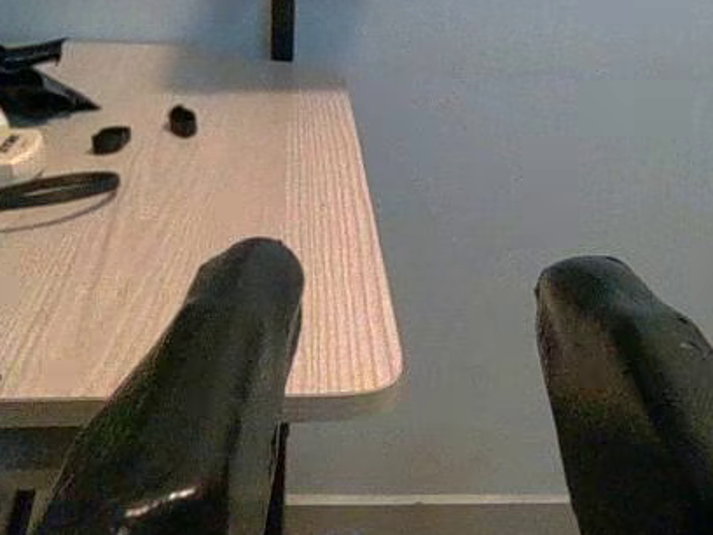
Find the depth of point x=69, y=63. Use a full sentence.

The depth of point x=69, y=63 is 23.2 in.

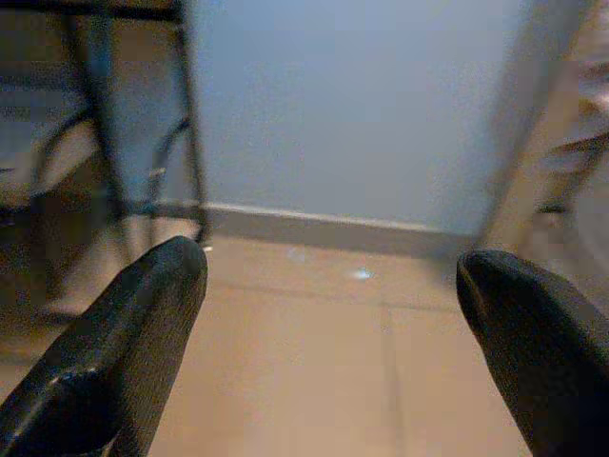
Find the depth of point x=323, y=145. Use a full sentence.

The depth of point x=323, y=145 is 34.1 in.

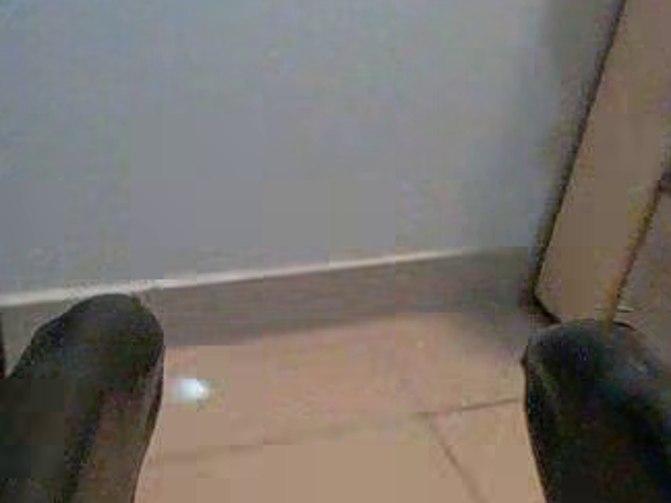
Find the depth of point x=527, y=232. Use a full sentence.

The depth of point x=527, y=232 is 44.4 in.

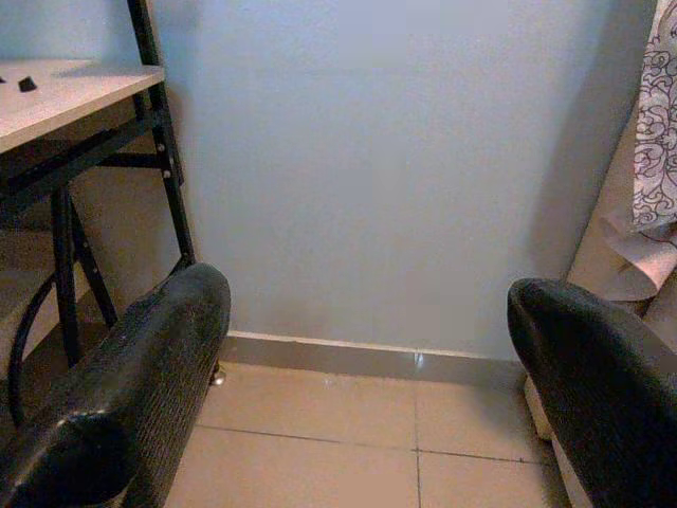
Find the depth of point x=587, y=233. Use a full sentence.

The depth of point x=587, y=233 is 26.8 in.

